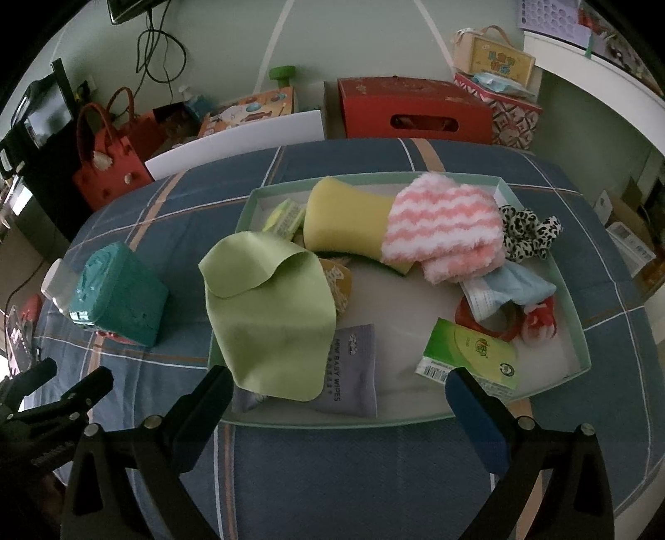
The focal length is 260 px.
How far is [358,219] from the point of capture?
194mm

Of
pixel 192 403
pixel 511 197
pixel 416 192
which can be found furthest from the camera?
pixel 511 197

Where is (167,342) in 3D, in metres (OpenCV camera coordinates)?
(-0.167, 0.048, 0.210)

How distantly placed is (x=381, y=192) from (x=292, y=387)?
8.71 inches

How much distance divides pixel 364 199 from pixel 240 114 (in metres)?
0.48

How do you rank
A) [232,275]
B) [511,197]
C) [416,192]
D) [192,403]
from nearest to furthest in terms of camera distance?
1. [192,403]
2. [232,275]
3. [416,192]
4. [511,197]

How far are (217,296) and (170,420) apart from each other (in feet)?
0.28

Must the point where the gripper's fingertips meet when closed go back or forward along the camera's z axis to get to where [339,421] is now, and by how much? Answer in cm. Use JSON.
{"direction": "forward", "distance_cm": 2.8}

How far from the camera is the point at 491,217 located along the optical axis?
0.448 ft

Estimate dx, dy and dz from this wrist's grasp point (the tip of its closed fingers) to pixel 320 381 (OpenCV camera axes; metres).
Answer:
(-0.011, 0.017, 0.021)

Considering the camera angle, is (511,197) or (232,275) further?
(511,197)

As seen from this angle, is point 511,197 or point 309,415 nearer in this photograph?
point 309,415

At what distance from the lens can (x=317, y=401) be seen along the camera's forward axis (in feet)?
0.49

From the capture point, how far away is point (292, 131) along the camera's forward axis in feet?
1.31

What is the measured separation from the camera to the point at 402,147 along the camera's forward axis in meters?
0.34

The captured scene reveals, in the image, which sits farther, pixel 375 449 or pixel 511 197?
pixel 511 197

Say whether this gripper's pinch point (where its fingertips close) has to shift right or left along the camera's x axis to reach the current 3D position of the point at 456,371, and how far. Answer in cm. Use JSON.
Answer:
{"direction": "right", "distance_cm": 4.9}

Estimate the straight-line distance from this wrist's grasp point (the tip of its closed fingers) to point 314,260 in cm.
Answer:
5.7

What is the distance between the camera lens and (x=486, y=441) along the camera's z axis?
0.206ft

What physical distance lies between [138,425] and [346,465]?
0.650 ft

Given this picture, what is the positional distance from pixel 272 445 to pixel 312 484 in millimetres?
41

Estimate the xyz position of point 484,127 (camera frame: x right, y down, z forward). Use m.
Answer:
(0.330, -0.368, 0.409)

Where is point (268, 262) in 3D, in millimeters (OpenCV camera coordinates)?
(-39, -18, 144)

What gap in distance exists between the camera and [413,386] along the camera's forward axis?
0.17 metres

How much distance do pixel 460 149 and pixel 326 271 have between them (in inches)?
13.44

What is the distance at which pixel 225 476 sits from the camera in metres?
0.14

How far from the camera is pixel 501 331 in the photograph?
0.544 feet
